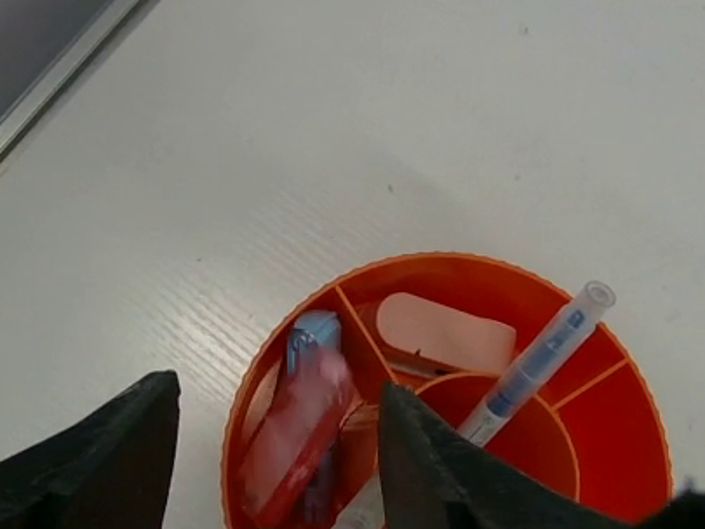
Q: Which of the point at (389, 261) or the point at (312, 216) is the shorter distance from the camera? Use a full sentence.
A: Between the point at (389, 261) and the point at (312, 216), the one closer to the camera is the point at (389, 261).
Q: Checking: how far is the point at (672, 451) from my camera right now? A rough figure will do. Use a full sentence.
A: The point at (672, 451) has a depth from the camera of 329 millimeters.
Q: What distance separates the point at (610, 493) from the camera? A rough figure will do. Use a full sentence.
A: Seen from the camera, the point at (610, 493) lies at a depth of 251 millimeters.
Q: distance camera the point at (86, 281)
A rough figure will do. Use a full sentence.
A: From the viewpoint of this photo, the point at (86, 281) is 308 millimeters away.
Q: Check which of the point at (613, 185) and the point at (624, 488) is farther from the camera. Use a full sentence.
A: Of the point at (613, 185) and the point at (624, 488), the one sitting further away is the point at (613, 185).
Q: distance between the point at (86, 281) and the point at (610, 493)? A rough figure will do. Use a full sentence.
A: A straight line from the point at (86, 281) to the point at (610, 493) would be 237 millimeters long.
